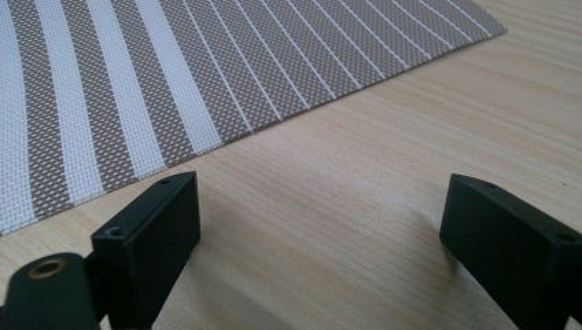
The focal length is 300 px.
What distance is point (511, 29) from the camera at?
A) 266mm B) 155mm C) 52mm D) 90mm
B)

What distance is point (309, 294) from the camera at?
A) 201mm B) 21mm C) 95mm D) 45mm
C)

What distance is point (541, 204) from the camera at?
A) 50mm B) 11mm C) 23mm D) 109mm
D)

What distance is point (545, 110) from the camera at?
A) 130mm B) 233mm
A)

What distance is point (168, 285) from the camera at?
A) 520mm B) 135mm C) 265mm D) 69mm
D)

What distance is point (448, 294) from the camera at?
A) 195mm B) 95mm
B)

